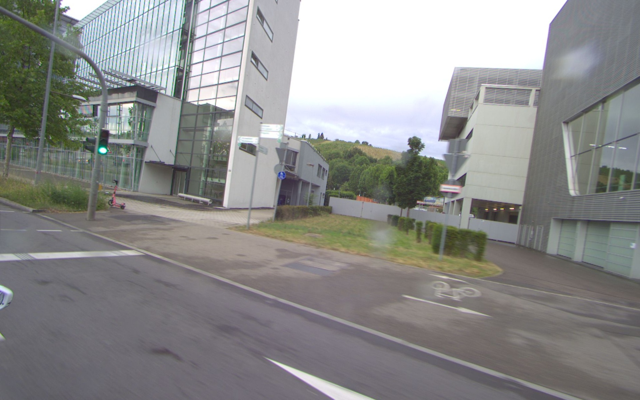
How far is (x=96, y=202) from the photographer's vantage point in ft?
37.0

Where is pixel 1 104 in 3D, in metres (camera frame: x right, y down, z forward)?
(-15.05, -4.75, 15.47)

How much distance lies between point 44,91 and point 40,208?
8.48m

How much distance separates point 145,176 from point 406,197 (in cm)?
2426

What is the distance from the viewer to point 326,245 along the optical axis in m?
11.0

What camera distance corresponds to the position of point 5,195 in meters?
14.0

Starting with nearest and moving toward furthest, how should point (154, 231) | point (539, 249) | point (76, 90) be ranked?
point (154, 231) < point (76, 90) < point (539, 249)

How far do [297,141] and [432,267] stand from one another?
37.2m

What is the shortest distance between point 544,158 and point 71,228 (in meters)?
37.5

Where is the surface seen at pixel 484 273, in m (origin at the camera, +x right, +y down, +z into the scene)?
(4.66, 1.76, 9.37)

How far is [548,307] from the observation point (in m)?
6.37

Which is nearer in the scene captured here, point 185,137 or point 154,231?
point 154,231

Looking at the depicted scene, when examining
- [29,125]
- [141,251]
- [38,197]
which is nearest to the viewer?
[141,251]

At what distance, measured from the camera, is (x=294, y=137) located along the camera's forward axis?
43.4 m

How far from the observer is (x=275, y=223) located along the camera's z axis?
1632 centimetres

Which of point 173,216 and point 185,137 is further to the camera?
point 185,137

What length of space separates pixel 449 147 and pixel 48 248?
10694 mm

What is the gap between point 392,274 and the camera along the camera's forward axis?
7873mm

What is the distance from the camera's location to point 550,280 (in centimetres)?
1093

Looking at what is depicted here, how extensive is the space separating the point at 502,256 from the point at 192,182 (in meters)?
28.1

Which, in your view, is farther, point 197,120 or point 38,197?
point 197,120

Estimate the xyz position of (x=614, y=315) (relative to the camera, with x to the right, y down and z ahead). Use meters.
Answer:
(5.59, 1.95, 6.27)

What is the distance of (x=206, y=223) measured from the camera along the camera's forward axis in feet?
44.7
